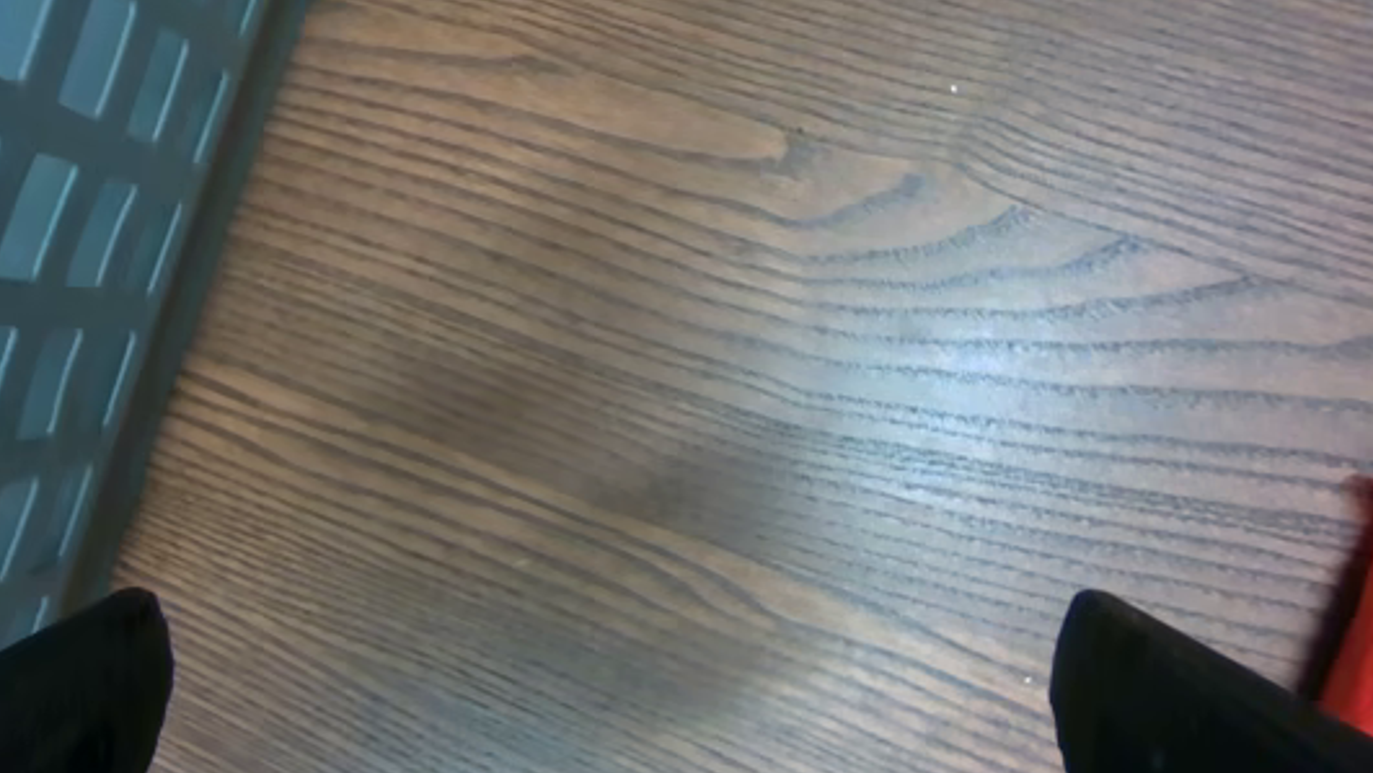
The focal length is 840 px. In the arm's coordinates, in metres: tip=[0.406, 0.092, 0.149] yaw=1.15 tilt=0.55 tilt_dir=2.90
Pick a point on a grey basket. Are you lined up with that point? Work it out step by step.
Grey basket: at (34, 19)
Going straight down, the gripper lands at: (651, 497)
Gap right in the picture ≈ -0.104 m
Gap up in the picture ≈ 0.093 m
Picture right, in the arm's axes = (cos(yaw), sin(yaw)) = (cos(1.15), sin(1.15)) = (0.408, 0.913)
Picture up, in the arm's axes = (-sin(yaw), cos(yaw)) = (-0.913, 0.408)
Move = gap right * picture right + gap up * picture up = -0.104 * (0.408, 0.913) + 0.093 * (-0.913, 0.408) = (-0.127, -0.057) m
Target = tip + move = (0.406, 0.092) + (-0.127, -0.057) = (0.279, 0.035) m
Length of the move = sqrt((-0.127)^2 + (-0.057)^2) = 0.139 m
Lined up (within 0.02 m)? 0.139 >= 0.02, so no
